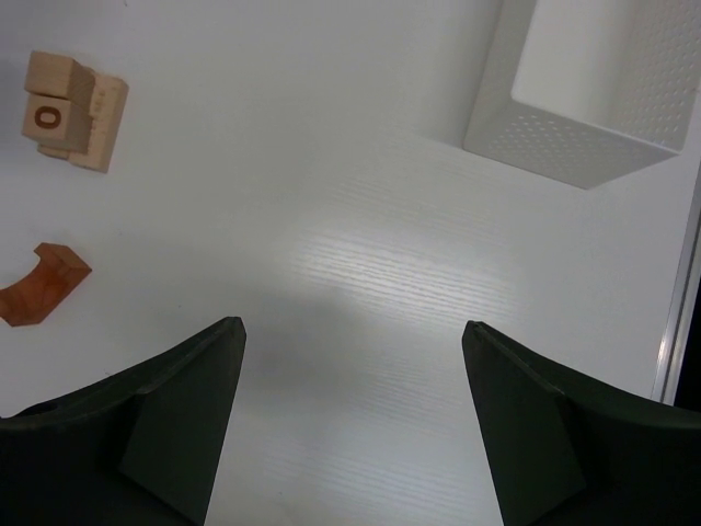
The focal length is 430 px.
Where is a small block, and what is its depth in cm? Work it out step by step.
Location: (111, 92)
Edge pixels: (87, 168), (111, 77)
Apparent size = √((111 - 87)² + (168 - 77)²) = 94 px
Actual size ≈ 7.5 cm
Depth = focal length · actual size / apparent size = 430 · 7.5 / 94 = 34.3 cm
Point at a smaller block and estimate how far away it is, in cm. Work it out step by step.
Location: (57, 123)
Edge pixels: (53, 147), (62, 100)
Apparent size = √((62 - 53)² + (147 - 100)²) = 48 px
Actual size ≈ 3.4 cm
Depth = focal length · actual size / apparent size = 430 · 3.4 / 48 = 30.5 cm
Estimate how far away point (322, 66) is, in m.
0.36
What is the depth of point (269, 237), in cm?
35.4
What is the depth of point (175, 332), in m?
0.35
